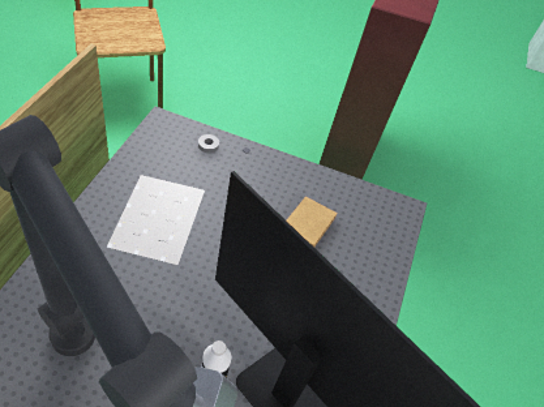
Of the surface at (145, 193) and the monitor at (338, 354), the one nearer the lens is the monitor at (338, 354).
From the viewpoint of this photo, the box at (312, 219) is 1558mm away.
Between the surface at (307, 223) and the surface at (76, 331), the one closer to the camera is the surface at (76, 331).
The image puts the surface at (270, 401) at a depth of 1184mm.
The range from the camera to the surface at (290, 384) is 1096mm.
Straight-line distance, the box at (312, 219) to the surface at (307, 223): 24mm.
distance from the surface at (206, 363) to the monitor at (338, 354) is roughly 319mm
